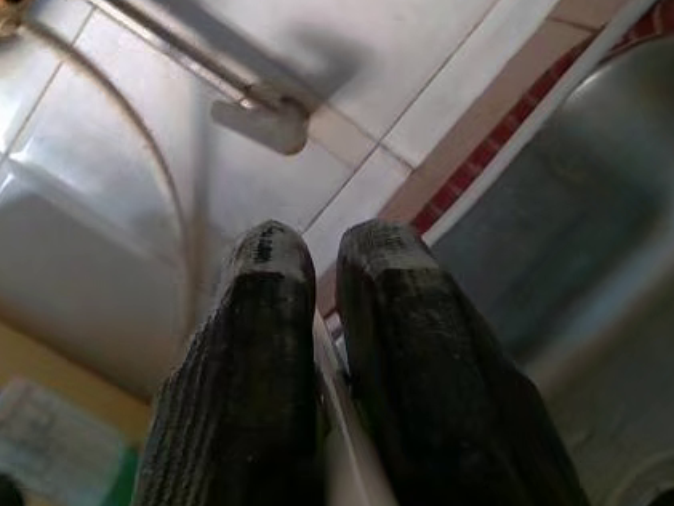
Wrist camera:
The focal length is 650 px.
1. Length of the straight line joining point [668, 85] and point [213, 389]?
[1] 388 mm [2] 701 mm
[1]
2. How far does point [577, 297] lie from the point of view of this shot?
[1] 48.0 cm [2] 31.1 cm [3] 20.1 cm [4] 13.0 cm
[1]
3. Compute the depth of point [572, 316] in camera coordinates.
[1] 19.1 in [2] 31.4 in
[1]
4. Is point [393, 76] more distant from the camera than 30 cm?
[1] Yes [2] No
[1]
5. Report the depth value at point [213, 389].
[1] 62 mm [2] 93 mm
[1]
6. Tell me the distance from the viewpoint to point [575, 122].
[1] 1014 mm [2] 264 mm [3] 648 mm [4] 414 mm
[4]
